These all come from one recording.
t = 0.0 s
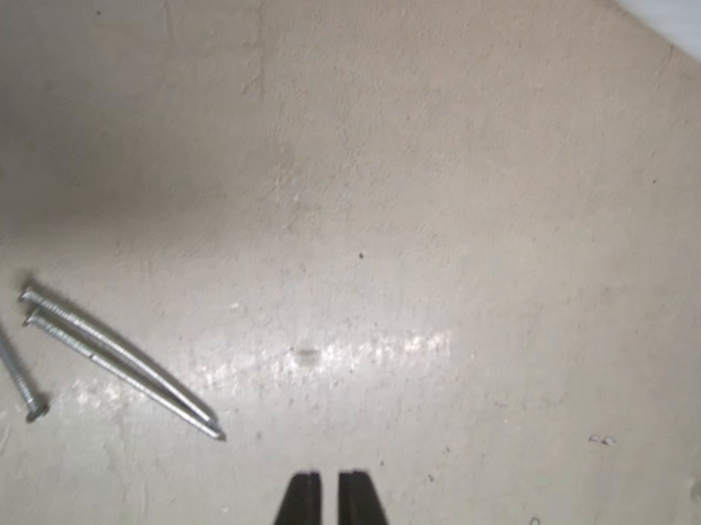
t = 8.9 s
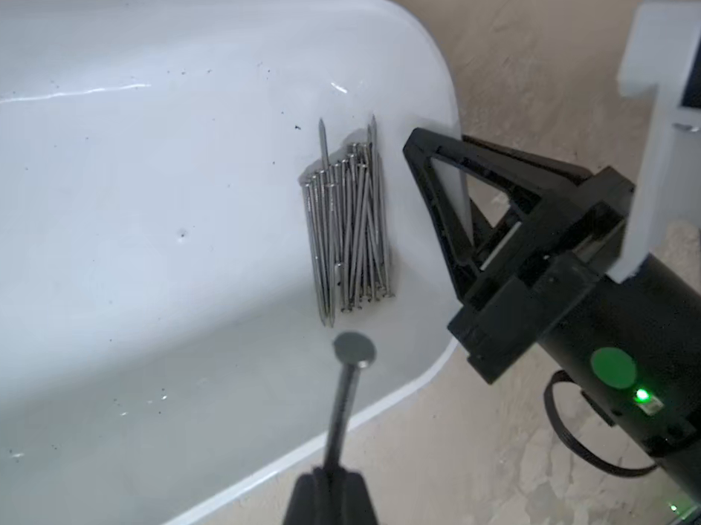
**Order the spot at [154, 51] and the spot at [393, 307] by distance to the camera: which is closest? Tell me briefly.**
The spot at [154, 51], it seems.

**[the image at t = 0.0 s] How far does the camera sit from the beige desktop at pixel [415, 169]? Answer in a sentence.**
It's about 17.3 cm away.

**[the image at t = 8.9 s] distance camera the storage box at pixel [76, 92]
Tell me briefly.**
Depth: 23.0 cm.

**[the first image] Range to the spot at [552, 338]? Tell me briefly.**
21.2 cm or so.

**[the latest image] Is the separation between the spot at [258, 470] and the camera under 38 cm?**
Yes

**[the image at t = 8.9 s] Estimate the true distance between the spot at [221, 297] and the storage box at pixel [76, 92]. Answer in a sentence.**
I'd say 11.9 cm.

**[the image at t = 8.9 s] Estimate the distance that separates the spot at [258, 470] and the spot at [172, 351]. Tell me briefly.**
Around 8.6 cm.

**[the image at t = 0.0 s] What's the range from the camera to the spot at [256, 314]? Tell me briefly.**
16.7 cm or so.

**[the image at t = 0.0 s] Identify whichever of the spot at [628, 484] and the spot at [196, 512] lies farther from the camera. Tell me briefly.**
Farther: the spot at [628, 484]

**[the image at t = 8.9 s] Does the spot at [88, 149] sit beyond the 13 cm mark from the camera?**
Yes

